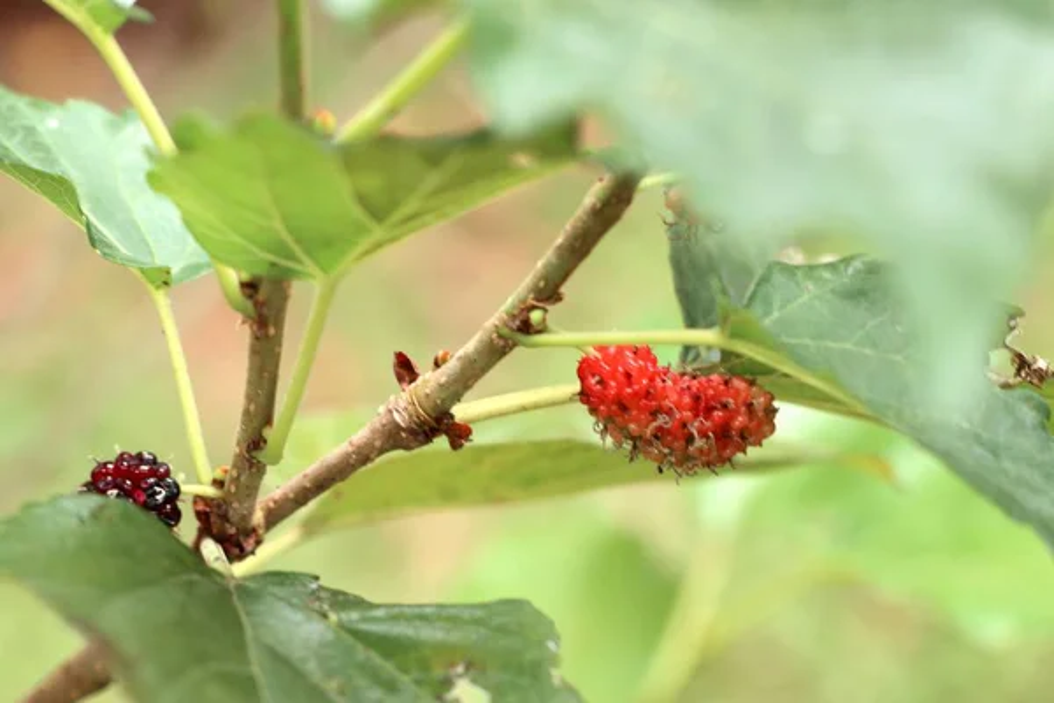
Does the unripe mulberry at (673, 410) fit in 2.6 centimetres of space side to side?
yes
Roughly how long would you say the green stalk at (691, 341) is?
approx. 4.3 centimetres
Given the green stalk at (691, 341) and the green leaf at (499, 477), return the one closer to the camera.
the green stalk
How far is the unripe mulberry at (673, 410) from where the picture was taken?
approx. 21.6 centimetres
